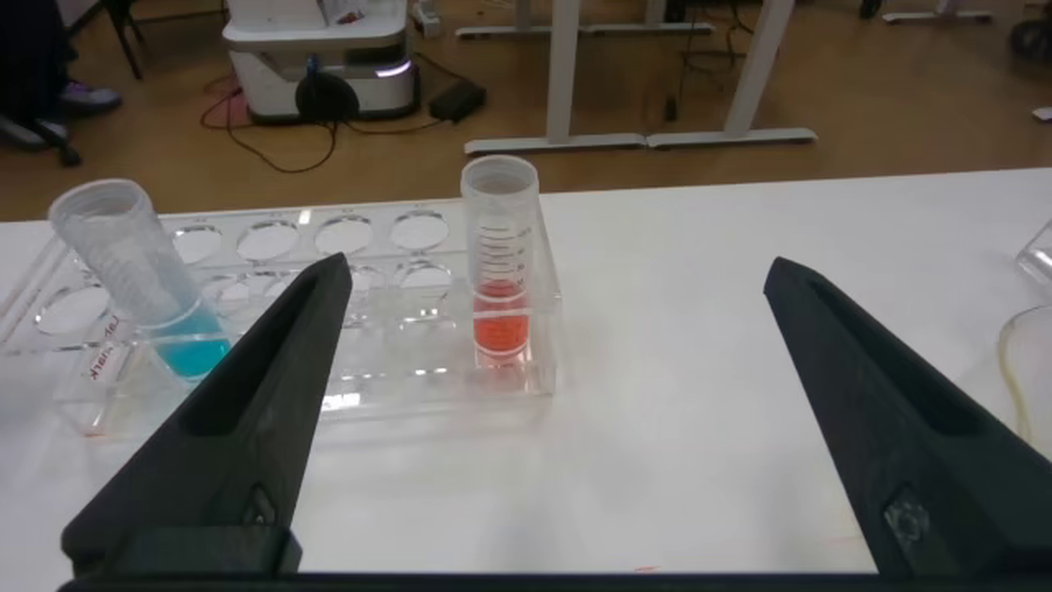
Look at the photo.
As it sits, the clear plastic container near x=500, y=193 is 0.12 m tall.
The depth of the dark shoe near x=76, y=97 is 1.83 m.
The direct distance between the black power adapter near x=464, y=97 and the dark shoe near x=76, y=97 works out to 1.35 m.
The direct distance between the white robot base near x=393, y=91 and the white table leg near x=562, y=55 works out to 0.61 m.
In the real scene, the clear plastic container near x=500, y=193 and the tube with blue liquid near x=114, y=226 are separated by 0.14 m, point to point.
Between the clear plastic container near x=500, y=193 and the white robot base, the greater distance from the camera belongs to the white robot base.
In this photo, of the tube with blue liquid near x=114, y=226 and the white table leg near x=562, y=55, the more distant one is the white table leg.
